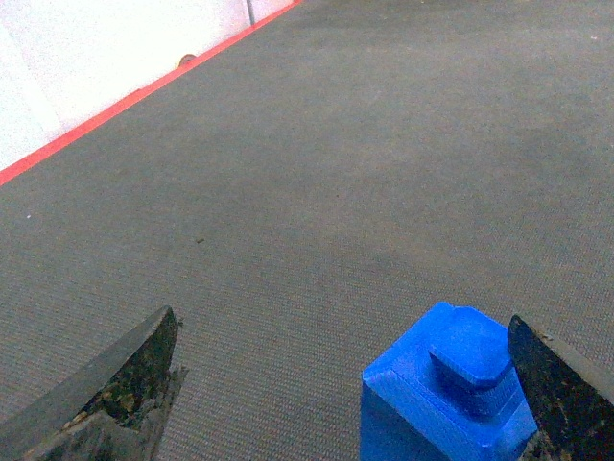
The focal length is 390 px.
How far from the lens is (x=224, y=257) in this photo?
0.283 m

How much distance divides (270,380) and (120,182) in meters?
0.288

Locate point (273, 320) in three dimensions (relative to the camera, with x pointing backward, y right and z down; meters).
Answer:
(-0.235, -0.023, 0.049)

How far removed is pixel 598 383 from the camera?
73mm

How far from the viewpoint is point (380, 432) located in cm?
11.6

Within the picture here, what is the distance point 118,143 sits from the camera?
0.467 meters

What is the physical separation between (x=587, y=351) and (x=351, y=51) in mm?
605

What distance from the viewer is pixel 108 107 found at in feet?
1.947

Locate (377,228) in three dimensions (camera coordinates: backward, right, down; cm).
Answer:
(-28.9, 5.0, -1.0)

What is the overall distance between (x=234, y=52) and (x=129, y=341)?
76.6cm

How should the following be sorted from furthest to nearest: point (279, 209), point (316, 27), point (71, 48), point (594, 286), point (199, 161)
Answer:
1. point (316, 27)
2. point (71, 48)
3. point (199, 161)
4. point (279, 209)
5. point (594, 286)

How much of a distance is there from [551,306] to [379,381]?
163 mm

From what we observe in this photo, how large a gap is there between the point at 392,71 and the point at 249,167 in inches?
11.96

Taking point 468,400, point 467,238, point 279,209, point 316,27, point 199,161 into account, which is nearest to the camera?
point 468,400

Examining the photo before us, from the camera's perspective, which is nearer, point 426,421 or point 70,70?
point 426,421

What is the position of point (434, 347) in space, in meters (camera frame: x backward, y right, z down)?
(-0.105, 0.034, 0.029)

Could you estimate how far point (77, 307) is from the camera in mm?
262

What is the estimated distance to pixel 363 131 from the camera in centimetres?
41.7

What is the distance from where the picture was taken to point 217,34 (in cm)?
81.7

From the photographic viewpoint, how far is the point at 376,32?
0.740 meters

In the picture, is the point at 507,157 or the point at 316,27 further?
the point at 316,27

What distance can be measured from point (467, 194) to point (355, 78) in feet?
1.050

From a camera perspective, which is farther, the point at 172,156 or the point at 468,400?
the point at 172,156
